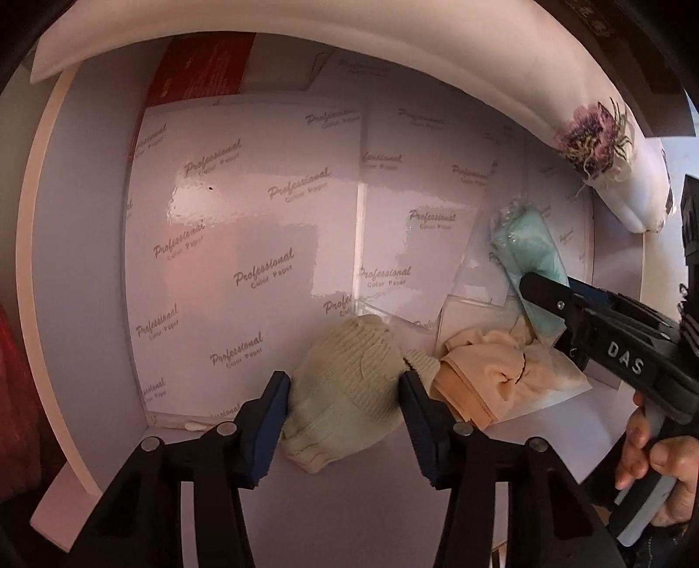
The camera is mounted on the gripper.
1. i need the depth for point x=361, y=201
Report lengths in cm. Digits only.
14.0
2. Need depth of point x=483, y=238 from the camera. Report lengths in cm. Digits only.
16.0
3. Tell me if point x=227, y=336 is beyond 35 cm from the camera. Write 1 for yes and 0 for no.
0
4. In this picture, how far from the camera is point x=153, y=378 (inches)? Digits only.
5.3
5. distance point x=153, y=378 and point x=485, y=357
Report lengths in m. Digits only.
0.212
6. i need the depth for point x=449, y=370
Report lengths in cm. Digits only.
15.3
